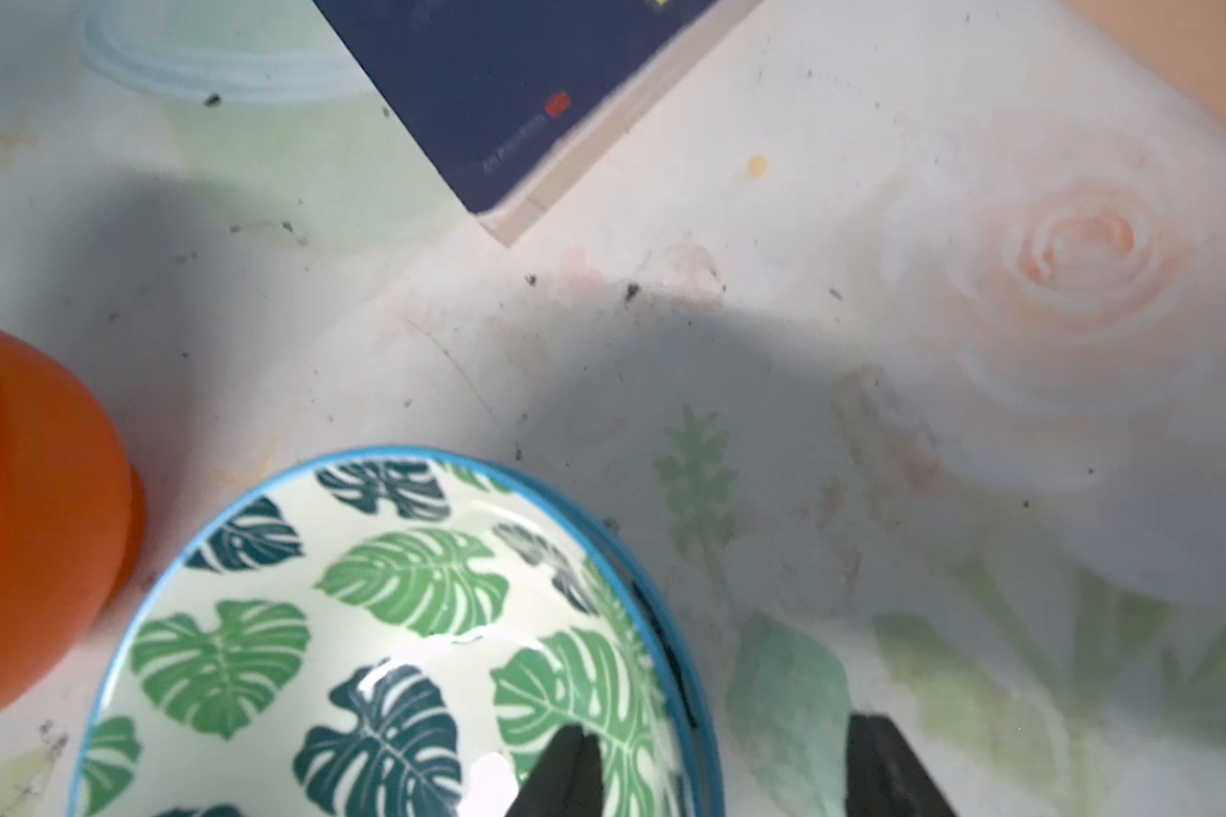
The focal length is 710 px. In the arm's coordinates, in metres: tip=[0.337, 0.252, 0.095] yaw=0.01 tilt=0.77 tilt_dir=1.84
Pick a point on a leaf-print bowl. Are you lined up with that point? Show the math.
Leaf-print bowl: at (363, 652)
Spot straight below the gripper: (785, 661)
Gap right in the image ~ -0.092 m
Gap up in the image ~ 0.002 m
Image right, in the arm's axes = (cos(yaw), sin(yaw)) = (cos(0.01), sin(0.01)) = (1.000, 0.010)
Image up, in the arm's axes = (-sin(yaw), cos(yaw)) = (-0.010, 1.000)
Move = gap right * image right + gap up * image up = -0.092 * (1.000, 0.010) + 0.002 * (-0.010, 1.000) = (-0.092, 0.001) m
New position = tip + move = (0.337, 0.252) + (-0.092, 0.001) = (0.245, 0.253) m
Length of the move = sqrt((-0.092)**2 + 0.001**2) = 0.092 m
Lined up (within 0.02 m)? 0.092 >= 0.02, so no
